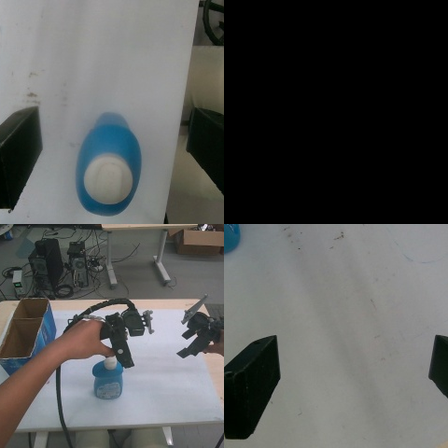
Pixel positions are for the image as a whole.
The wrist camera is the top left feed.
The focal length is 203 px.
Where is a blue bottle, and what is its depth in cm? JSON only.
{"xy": [109, 163], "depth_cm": 12.8}
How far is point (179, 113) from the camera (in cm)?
31.1
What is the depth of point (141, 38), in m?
0.309
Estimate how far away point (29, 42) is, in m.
0.322
